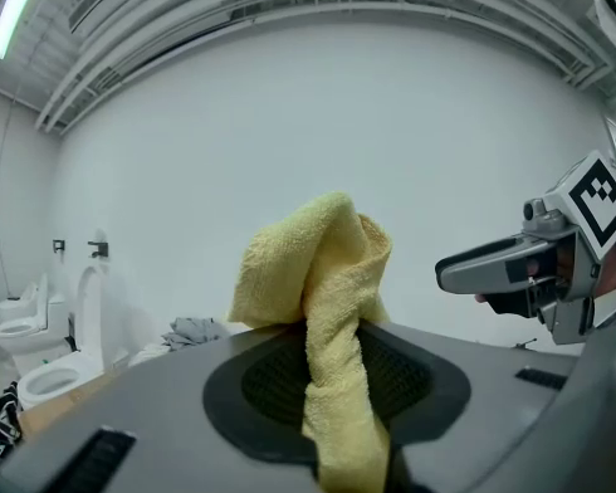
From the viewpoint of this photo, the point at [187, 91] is 91.9 cm away.
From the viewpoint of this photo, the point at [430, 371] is 5.0 cm away.
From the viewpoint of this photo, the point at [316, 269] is 9.9 cm away.
